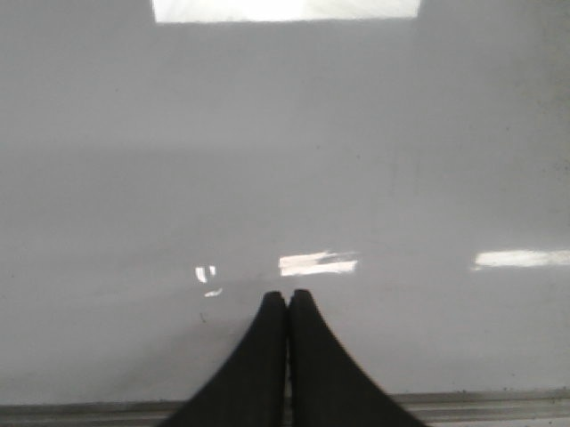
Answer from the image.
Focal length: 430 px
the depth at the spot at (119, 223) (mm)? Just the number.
143
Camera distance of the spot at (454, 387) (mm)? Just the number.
147
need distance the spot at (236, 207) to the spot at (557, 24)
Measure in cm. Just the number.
13.1
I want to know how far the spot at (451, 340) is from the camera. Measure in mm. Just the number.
148
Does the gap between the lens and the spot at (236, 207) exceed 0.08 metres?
yes
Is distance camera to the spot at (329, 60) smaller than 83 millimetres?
no
